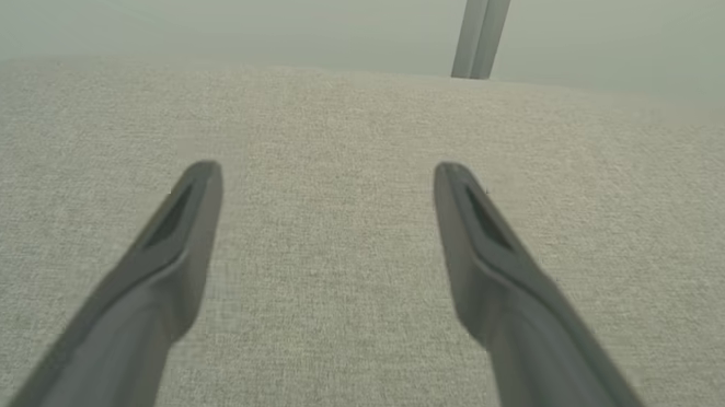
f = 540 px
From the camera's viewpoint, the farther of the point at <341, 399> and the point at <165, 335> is the point at <341, 399>.
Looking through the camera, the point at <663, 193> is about 0.375 metres away.
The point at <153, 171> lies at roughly 0.326 metres from the camera.
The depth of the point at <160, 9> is 0.751 metres.
